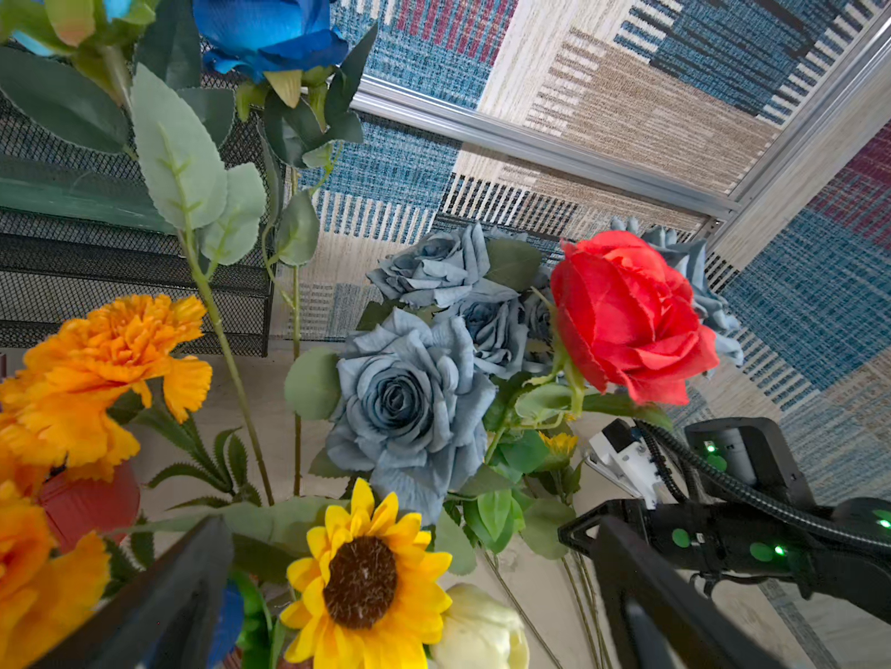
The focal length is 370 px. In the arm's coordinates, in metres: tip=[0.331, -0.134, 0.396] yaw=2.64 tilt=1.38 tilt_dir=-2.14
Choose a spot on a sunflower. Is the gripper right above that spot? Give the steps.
Sunflower: pixel (369, 578)
Spot straight below the gripper: (352, 641)
Gap right in the picture ≈ 0.004 m
Gap up in the picture ≈ 0.019 m
Picture right, in the arm's axes = (cos(yaw), sin(yaw)) = (cos(2.64), sin(2.64)) = (-0.877, 0.481)
Picture up, in the arm's axes = (-sin(yaw), cos(yaw)) = (-0.481, -0.877)
Move = gap right × picture right + gap up × picture up = 0.004 × (-0.877, 0.481) + 0.019 × (-0.481, -0.877) = (-0.013, -0.015) m
Target = tip + move = (0.331, -0.134) + (-0.013, -0.015) = (0.318, -0.149) m
Distance to move = √((-0.013)² + (-0.015)²) = 0.01985 m
Lined up (within 0.02 m)? 0.01985 < 0.02, so yes
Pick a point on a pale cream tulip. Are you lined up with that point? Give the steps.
Pale cream tulip: pixel (478, 631)
Spot straight below the gripper: (352, 641)
Gap right in the picture ≈ 0.053 m
Gap up in the picture ≈ 0.007 m
Picture right, in the arm's axes = (cos(yaw), sin(yaw)) = (cos(2.64), sin(2.64)) = (-0.877, 0.481)
Picture up, in the arm's axes = (-sin(yaw), cos(yaw)) = (-0.481, -0.877)
Move = gap right × picture right + gap up × picture up = 0.053 × (-0.877, 0.481) + 0.007 × (-0.481, -0.877) = (-0.050, 0.019) m
Target = tip + move = (0.331, -0.134) + (-0.050, 0.019) = (0.281, -0.115) m
Distance to move = √((-0.050)² + 0.019²) = 0.053 m
Lined up (within 0.02 m)? 0.053 ≥ 0.02, so no
